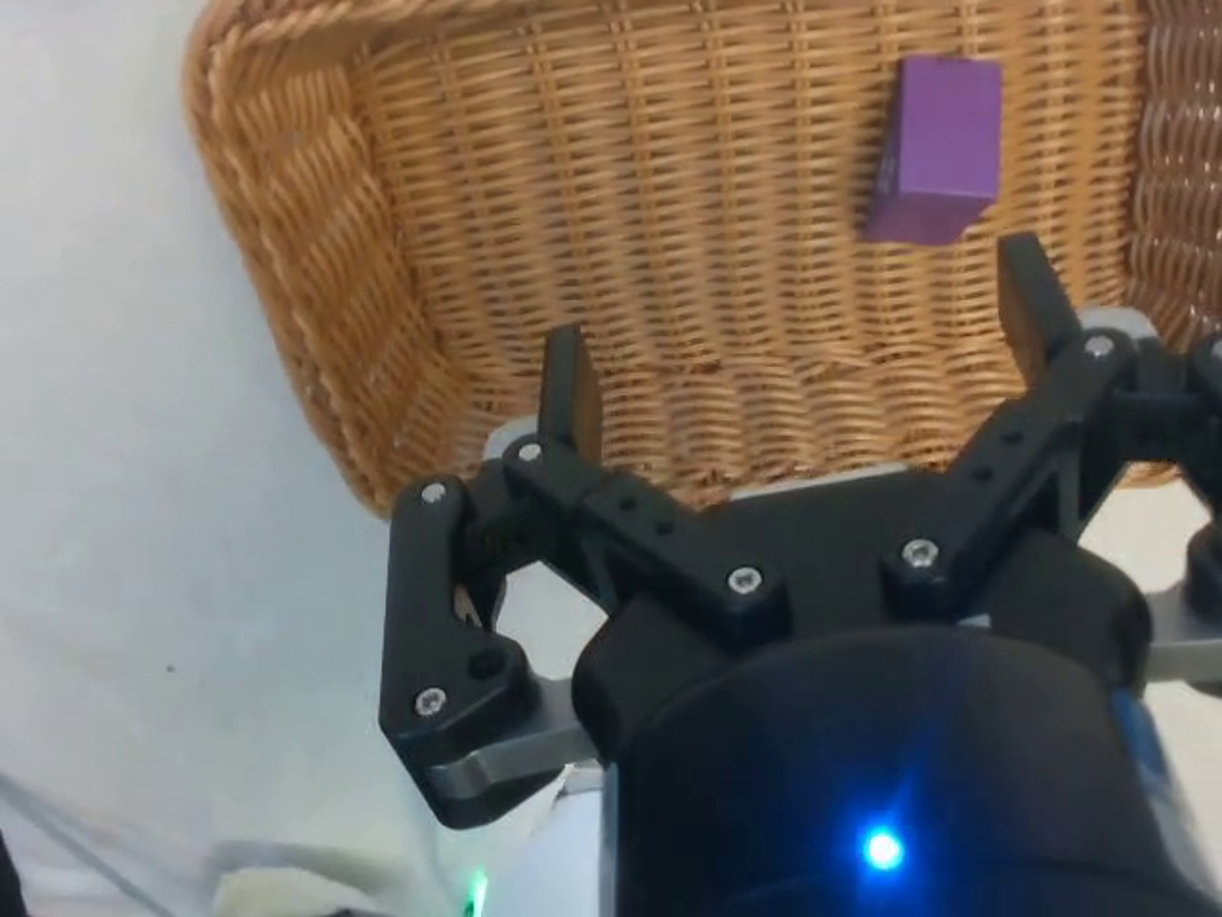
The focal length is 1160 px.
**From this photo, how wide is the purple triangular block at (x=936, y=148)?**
0.033 metres

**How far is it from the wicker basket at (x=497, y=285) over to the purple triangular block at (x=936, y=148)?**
0.150 metres

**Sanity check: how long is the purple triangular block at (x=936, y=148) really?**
0.059 metres

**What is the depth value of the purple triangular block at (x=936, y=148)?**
0.341 metres

